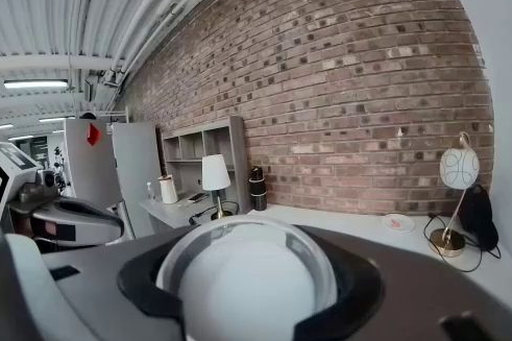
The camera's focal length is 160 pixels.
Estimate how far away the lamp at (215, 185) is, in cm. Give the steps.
Real span ≈ 14.0 cm
Opposite edges: (202, 187), (228, 185)
Span in pixels = sqrt((228 - 202)^2 + (187 - 185)^2) = 26 px
Depth = focal length * real span / span in pixels = 160 * 14.0 / 26 = 86.2 cm
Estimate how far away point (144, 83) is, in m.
2.044
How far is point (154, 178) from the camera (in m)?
1.706
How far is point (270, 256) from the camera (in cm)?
8.7
